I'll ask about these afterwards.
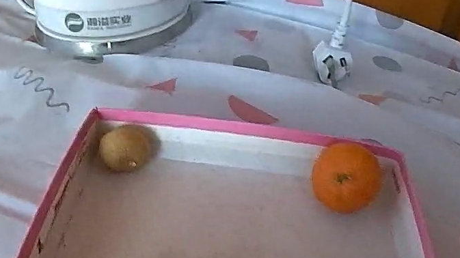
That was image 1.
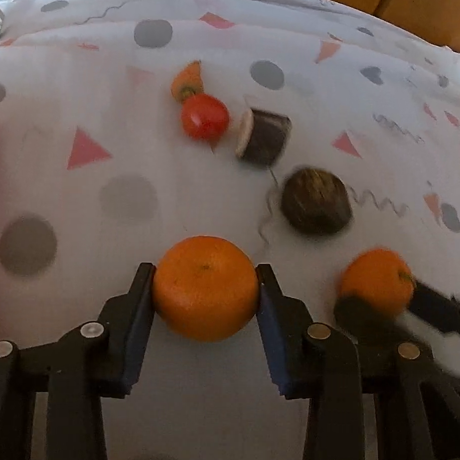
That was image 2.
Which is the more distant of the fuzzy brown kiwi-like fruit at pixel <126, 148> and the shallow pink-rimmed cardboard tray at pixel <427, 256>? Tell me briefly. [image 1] The fuzzy brown kiwi-like fruit is the more distant one.
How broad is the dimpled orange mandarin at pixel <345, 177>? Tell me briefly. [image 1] My estimate is 4.0 centimeters.
